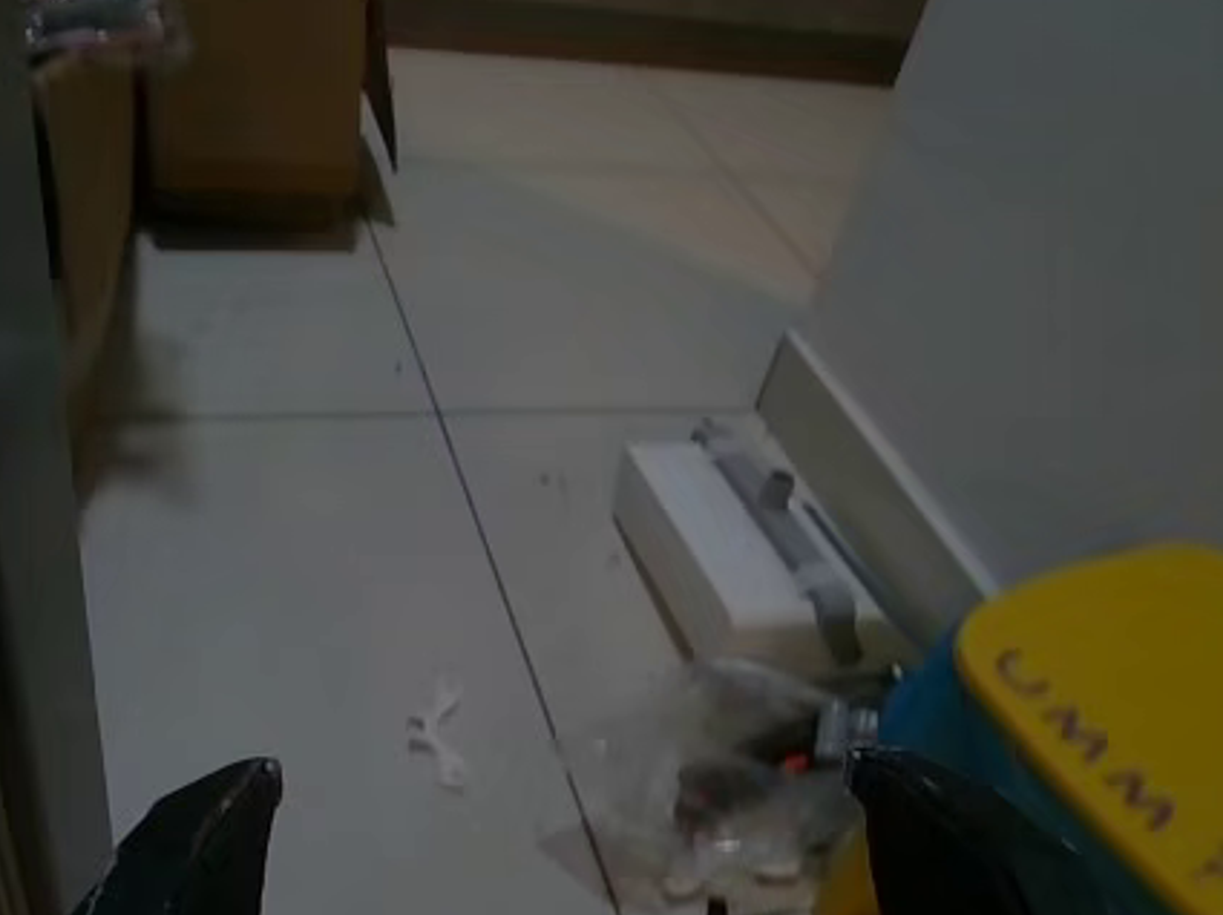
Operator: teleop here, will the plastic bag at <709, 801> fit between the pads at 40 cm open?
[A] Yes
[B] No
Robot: [A] Yes
